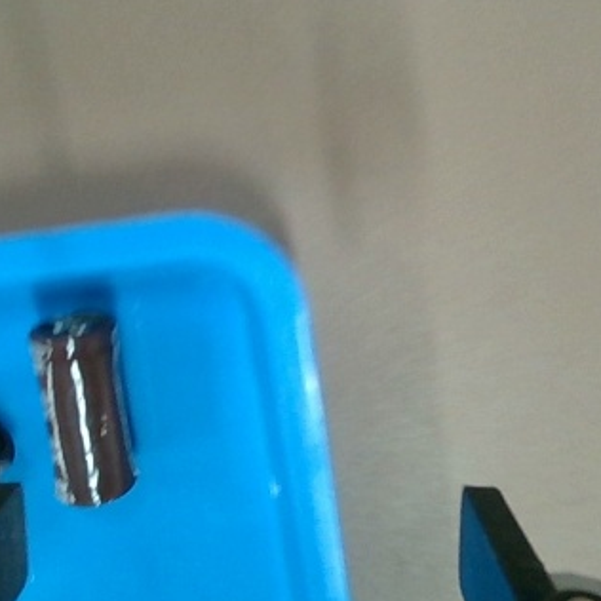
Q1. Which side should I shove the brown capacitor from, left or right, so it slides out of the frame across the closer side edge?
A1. Right

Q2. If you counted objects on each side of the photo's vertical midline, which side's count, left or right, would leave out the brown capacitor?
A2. Right

